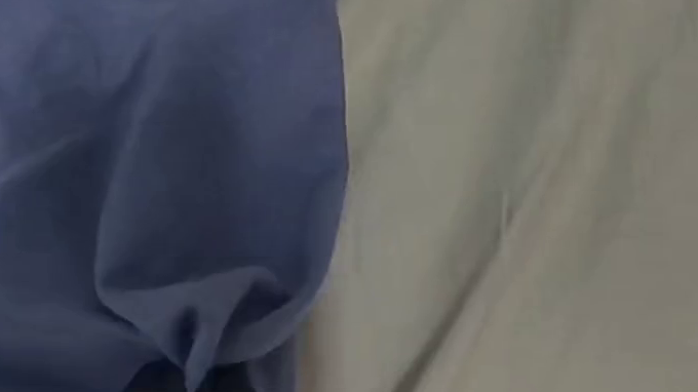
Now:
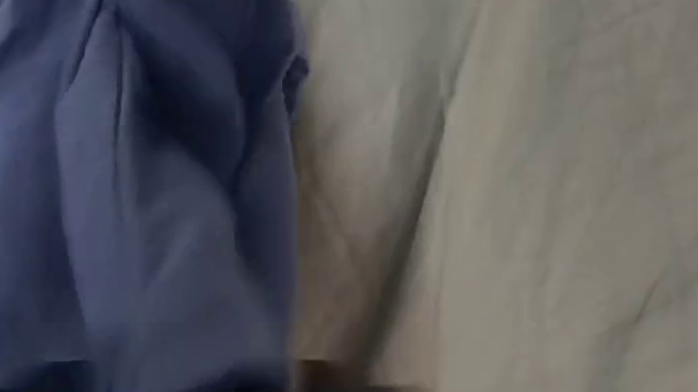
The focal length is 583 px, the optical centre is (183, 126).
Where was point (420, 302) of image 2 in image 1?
out of view
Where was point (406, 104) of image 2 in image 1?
[462, 215]
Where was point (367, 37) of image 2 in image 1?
[442, 139]
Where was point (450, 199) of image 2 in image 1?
[478, 318]
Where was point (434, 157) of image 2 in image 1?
[474, 274]
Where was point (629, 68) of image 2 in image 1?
[655, 249]
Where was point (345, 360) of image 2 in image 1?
out of view
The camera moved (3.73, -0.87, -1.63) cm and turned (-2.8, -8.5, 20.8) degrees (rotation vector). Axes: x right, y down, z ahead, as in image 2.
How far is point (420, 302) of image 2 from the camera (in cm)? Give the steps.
Same point in image 1: out of view, so can't triangulate
Depth ≈ 12.9 cm
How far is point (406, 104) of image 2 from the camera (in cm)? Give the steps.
Same point in image 1: (462, 215)
Lens distortion: too large to triangulate
Depth ≈ 14.6 cm
